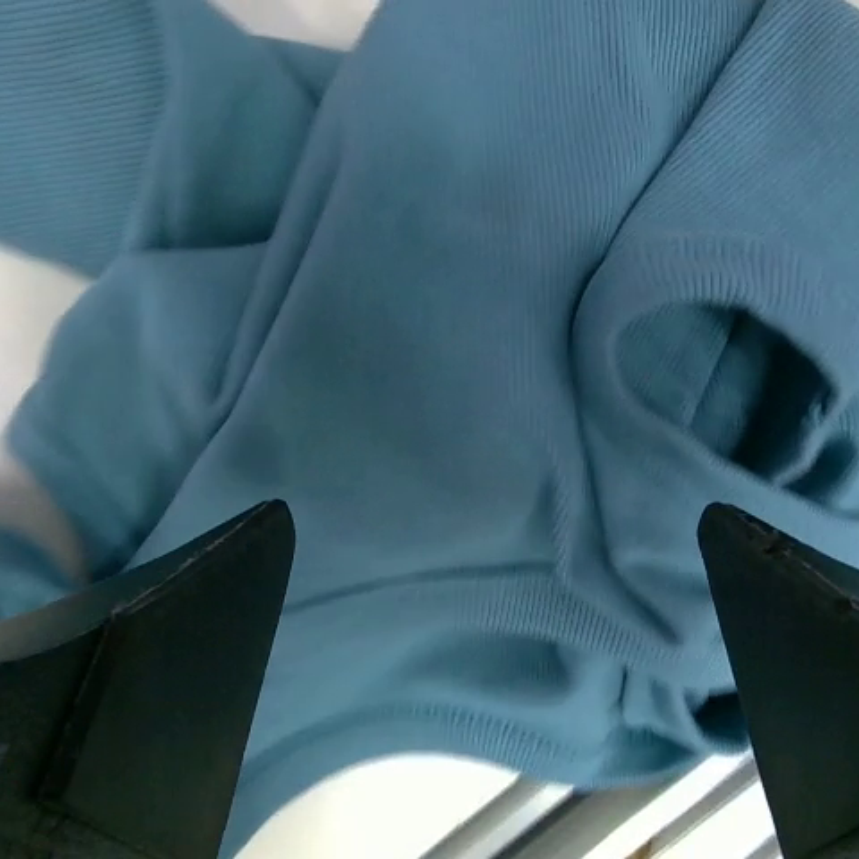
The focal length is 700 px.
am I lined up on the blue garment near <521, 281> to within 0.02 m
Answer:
No
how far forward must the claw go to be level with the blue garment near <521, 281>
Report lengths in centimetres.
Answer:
Estimated 3.8 cm.
